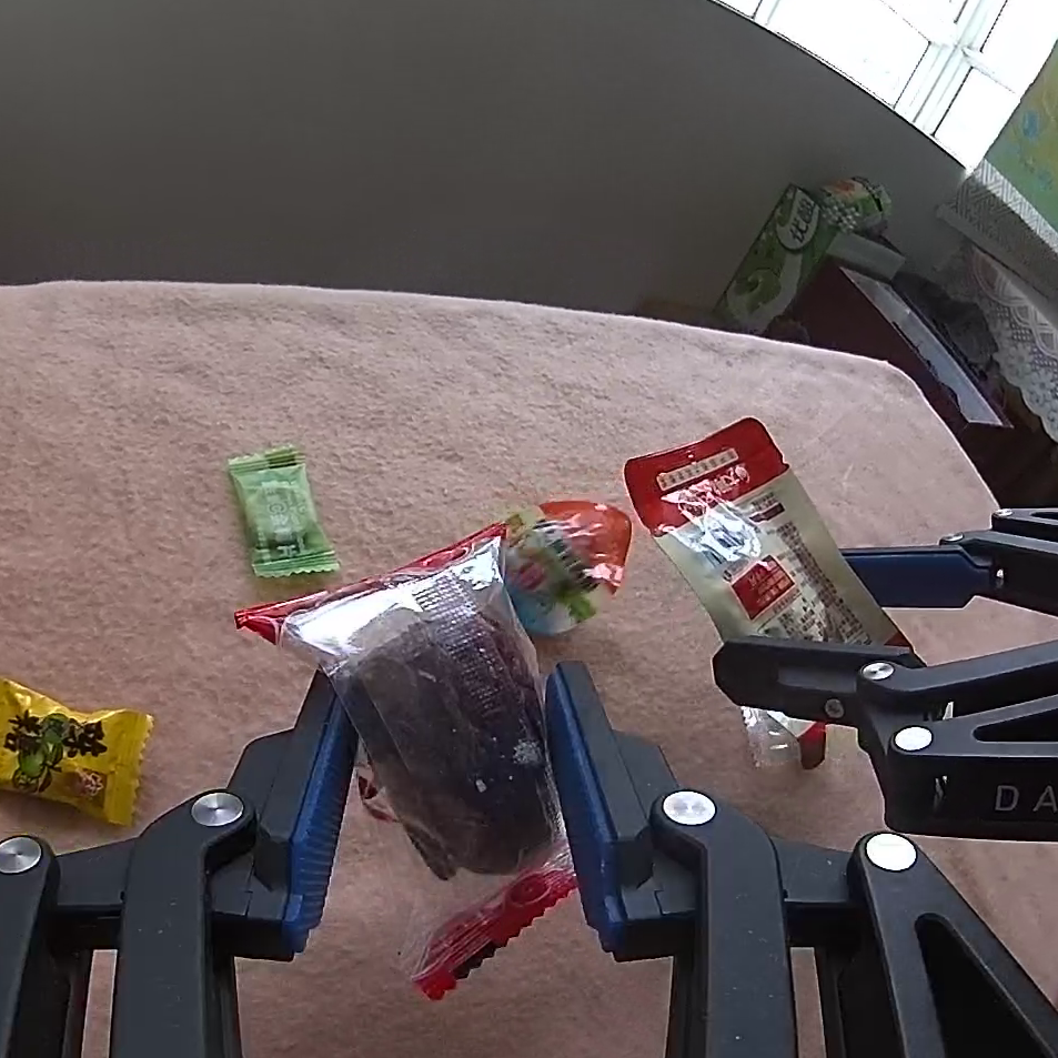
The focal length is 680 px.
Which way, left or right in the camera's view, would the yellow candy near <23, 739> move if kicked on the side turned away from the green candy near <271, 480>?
right
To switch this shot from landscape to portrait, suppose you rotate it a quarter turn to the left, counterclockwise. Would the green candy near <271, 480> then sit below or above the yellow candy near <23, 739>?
above
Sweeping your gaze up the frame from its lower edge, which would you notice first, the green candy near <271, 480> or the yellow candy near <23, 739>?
the yellow candy
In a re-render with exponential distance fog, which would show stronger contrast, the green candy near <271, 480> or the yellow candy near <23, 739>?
the yellow candy
